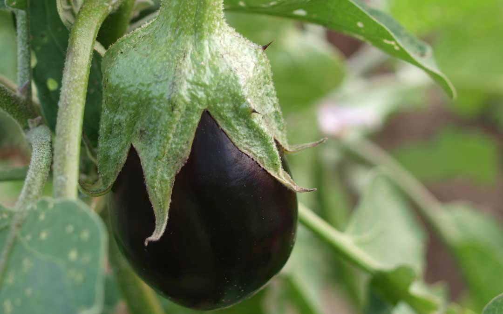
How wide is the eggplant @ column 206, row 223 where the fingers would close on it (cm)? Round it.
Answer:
8 cm.
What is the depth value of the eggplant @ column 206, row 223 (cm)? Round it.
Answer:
37 cm.
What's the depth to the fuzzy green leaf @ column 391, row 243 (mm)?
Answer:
622 mm.
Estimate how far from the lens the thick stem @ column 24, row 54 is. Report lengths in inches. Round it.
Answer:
16 in.
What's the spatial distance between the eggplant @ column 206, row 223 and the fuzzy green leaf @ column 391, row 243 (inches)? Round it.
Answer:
11 in.
